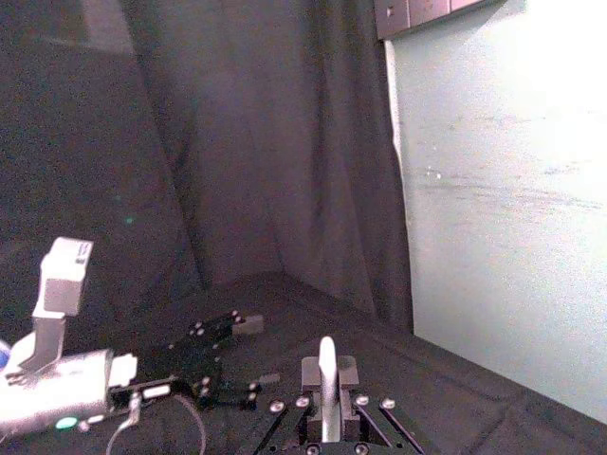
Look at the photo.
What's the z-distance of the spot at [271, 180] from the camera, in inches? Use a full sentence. The camera is separated from the spot at [271, 180] by 30.6 inches.
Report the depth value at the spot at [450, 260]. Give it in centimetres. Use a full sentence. Relative to the camera, the spot at [450, 260] sits at a depth of 79.9 centimetres.
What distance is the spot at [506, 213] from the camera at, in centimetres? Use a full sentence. From where the picture was taken, the spot at [506, 213] is about 67.3 centimetres away.
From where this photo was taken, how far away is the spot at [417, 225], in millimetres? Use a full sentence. From where the picture was taken, the spot at [417, 225] is about 843 millimetres away.
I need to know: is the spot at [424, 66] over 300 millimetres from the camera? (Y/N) Y
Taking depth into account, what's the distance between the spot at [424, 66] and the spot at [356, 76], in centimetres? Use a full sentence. A string stretched from the spot at [424, 66] to the spot at [356, 76] would measure 13.2 centimetres.
